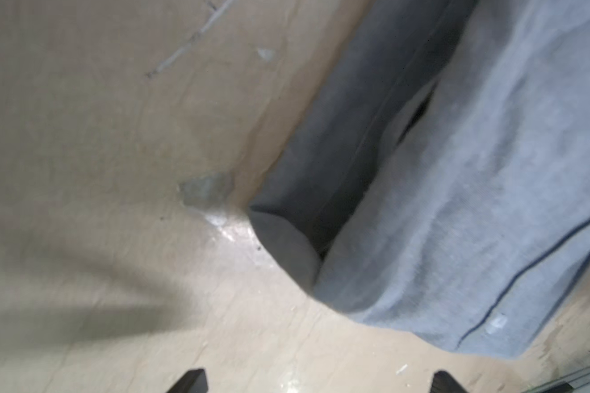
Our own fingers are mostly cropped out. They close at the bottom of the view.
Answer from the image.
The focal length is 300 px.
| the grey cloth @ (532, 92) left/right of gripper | right |
